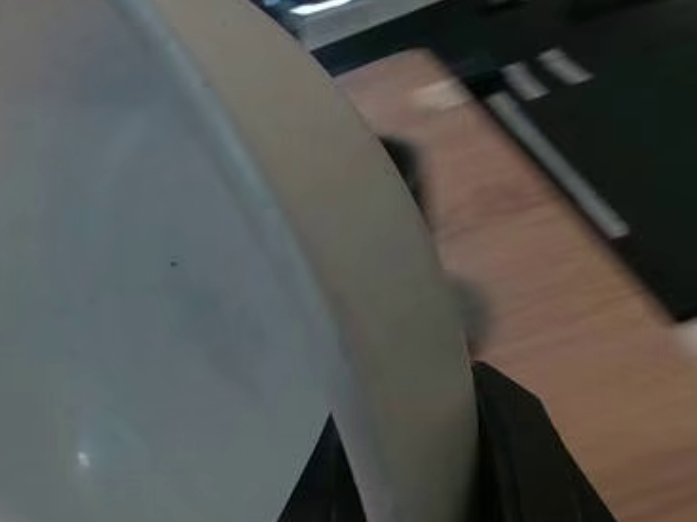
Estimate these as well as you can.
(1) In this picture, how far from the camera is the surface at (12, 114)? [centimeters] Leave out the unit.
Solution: 13.8
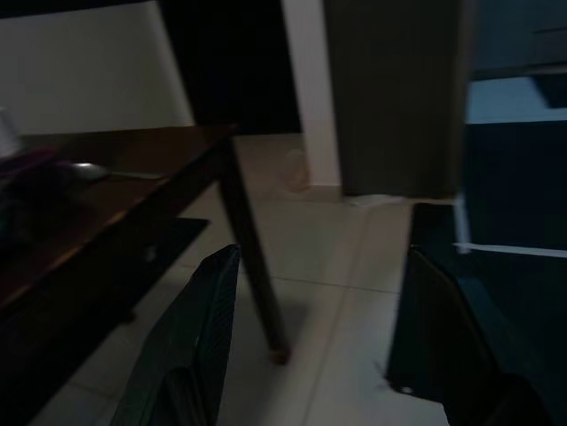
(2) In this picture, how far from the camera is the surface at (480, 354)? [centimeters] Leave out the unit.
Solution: 7.0
